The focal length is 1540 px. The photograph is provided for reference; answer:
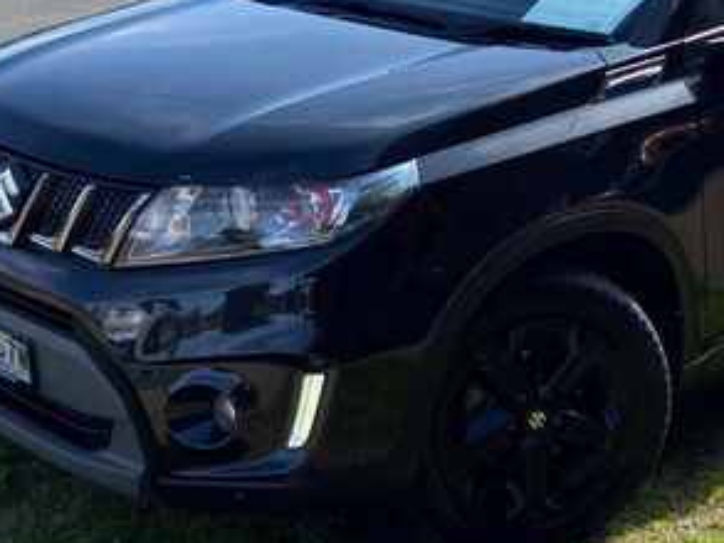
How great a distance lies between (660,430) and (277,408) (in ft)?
3.43

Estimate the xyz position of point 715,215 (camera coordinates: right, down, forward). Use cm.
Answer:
(89, -14, 382)

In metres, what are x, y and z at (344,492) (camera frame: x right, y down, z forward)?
(-0.03, 0.46, 3.31)

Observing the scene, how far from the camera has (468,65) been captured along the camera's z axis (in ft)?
11.8

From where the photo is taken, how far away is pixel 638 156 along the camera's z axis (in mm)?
3615

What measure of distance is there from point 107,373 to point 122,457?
188 millimetres

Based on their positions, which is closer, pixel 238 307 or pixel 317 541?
pixel 238 307

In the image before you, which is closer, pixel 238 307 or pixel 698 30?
pixel 238 307

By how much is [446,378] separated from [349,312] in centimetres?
30

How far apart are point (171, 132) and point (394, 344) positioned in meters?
0.66

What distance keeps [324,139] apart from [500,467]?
2.95 ft

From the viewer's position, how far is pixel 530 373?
140 inches

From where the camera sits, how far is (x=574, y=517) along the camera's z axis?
368cm

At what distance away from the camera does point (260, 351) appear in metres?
3.19

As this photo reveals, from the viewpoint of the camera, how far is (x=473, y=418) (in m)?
3.50

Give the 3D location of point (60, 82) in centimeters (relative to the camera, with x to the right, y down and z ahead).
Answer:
(-71, -45, 373)

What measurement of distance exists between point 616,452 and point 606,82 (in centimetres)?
89

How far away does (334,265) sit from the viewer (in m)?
3.18

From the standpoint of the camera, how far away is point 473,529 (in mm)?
3551

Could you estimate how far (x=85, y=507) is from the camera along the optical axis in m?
3.99
